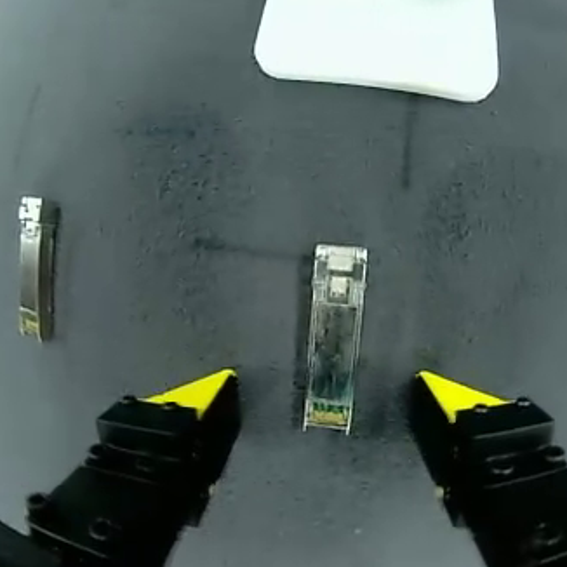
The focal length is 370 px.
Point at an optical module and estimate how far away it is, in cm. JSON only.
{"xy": [333, 329], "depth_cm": 10.4}
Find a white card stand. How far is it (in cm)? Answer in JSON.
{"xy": [374, 46], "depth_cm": 10.6}
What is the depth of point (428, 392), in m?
0.094
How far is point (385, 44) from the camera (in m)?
0.106
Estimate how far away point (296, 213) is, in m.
0.111
